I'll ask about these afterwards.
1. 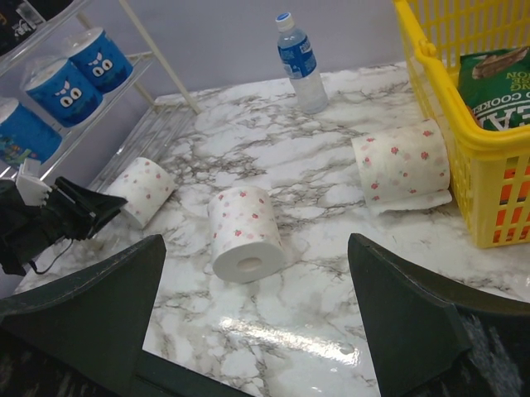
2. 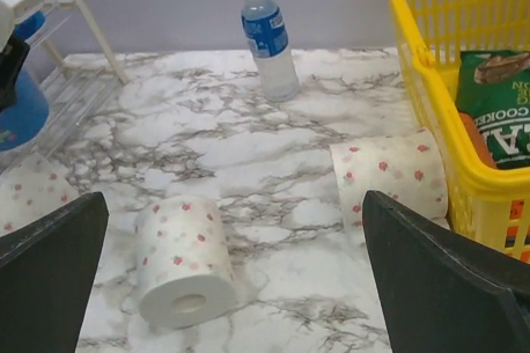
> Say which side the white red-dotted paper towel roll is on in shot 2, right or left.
left
